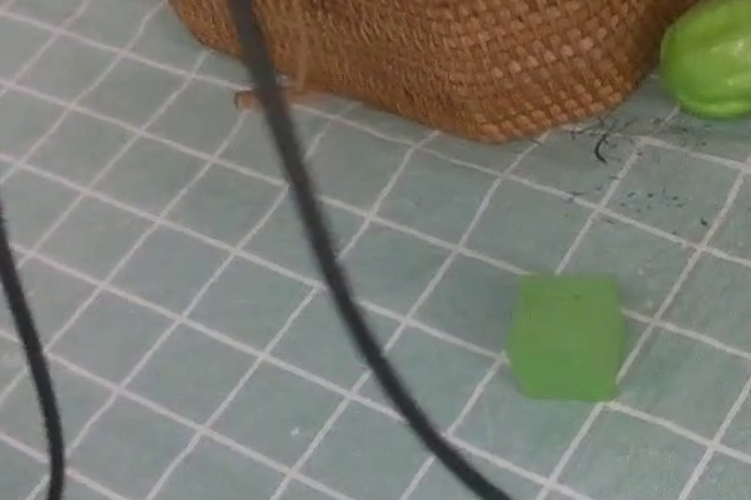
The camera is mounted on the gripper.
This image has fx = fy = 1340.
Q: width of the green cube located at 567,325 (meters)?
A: Just about 0.043m.
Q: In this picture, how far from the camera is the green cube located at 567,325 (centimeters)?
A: It's roughly 49.2cm from the lens.
